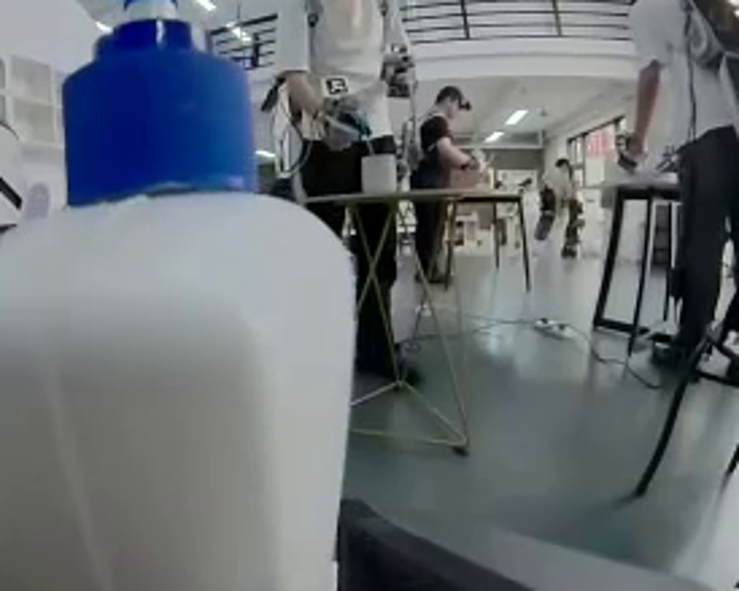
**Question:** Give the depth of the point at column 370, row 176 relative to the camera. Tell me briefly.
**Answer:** About 1.03 metres from the camera.

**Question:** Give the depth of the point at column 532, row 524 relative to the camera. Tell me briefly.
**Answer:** About 0.84 metres from the camera.

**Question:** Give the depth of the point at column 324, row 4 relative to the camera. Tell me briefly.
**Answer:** About 1.21 metres from the camera.

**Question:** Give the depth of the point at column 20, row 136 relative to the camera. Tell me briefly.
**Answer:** About 1.86 metres from the camera.

